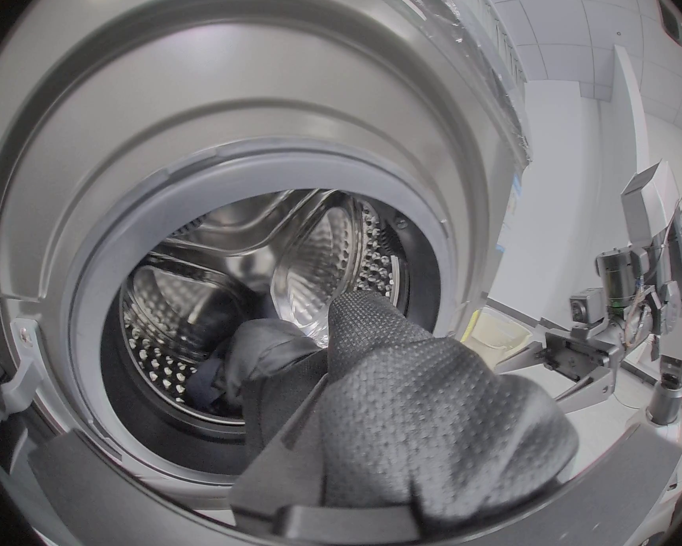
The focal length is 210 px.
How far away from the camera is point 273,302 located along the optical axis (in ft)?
1.351

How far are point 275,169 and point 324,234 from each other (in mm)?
381

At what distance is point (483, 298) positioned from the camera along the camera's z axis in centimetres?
27.3

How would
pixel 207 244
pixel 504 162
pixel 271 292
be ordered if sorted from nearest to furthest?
pixel 504 162, pixel 207 244, pixel 271 292

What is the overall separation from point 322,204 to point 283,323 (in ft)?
0.817

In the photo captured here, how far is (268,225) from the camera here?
1.166 ft

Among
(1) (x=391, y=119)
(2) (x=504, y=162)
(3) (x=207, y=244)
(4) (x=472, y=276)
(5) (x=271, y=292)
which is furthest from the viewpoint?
(5) (x=271, y=292)

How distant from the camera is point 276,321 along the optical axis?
33.9cm

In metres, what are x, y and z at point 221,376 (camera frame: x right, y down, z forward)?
(-0.177, 0.154, 0.262)

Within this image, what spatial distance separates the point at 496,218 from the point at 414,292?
0.454 feet

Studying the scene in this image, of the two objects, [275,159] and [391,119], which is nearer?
[275,159]

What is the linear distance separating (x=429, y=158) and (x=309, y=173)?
0.091 metres

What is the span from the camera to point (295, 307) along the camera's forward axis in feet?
1.474

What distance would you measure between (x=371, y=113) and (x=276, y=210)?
30.4 centimetres

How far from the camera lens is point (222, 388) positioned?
0.260 metres

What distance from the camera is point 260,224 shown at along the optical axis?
346mm

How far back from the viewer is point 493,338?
0.764m

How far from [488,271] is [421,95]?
0.245 m

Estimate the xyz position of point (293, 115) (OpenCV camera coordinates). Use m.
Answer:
(-0.020, -0.065, 0.071)

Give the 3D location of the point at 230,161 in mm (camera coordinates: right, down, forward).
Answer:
(-40, -40, 63)

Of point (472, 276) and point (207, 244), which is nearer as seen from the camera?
point (472, 276)

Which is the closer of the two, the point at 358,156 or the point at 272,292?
the point at 358,156

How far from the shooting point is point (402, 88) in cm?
8.7
